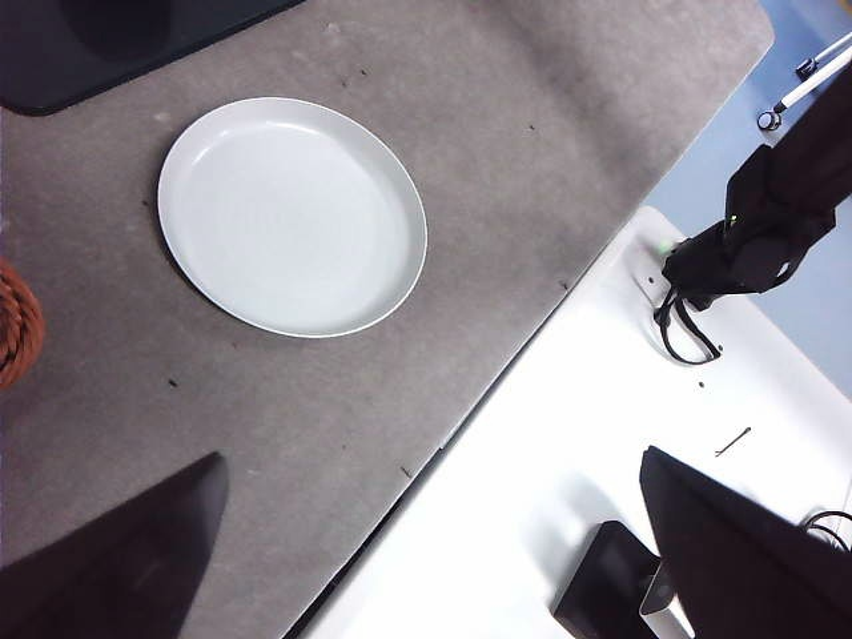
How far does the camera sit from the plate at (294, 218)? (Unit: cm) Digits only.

43.6

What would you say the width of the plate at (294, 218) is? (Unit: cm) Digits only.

18.7

